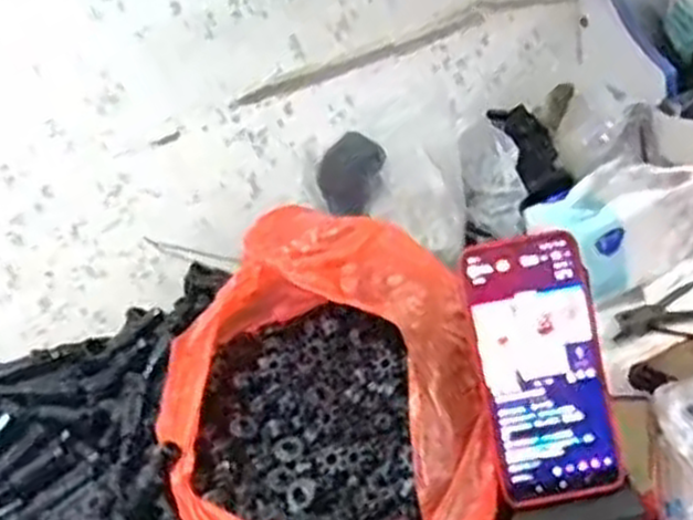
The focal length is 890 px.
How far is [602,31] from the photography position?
92.8 cm

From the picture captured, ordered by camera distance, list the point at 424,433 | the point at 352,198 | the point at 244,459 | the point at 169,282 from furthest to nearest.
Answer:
the point at 169,282 > the point at 352,198 > the point at 244,459 > the point at 424,433

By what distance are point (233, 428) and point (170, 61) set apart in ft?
1.123

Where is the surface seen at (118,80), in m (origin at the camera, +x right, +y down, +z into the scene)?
(-0.190, -0.151, 0.768)

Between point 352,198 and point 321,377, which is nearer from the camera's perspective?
point 321,377

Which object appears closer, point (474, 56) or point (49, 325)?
point (49, 325)

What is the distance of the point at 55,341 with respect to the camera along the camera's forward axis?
81.7 cm

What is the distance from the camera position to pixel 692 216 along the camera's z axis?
31.63 inches

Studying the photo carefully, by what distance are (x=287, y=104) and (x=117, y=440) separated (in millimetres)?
338

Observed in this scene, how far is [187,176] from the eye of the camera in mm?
825

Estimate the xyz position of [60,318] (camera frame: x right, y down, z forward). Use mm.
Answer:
(-254, 52, 818)

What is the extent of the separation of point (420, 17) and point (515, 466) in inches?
19.28

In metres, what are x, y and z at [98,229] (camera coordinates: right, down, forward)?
(-0.217, -0.027, 0.809)

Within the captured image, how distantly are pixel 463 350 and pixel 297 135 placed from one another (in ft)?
1.167

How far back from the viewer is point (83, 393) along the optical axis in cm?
76.8

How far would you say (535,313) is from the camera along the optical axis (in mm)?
549

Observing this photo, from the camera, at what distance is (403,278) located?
0.603 metres

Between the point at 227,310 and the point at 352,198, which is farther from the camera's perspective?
the point at 352,198

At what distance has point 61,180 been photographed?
0.782 m

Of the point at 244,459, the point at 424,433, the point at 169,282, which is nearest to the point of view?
the point at 424,433

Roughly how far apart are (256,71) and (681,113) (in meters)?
0.411

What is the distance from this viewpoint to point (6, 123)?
2.446 ft

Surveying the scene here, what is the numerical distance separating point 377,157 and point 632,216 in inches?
9.45
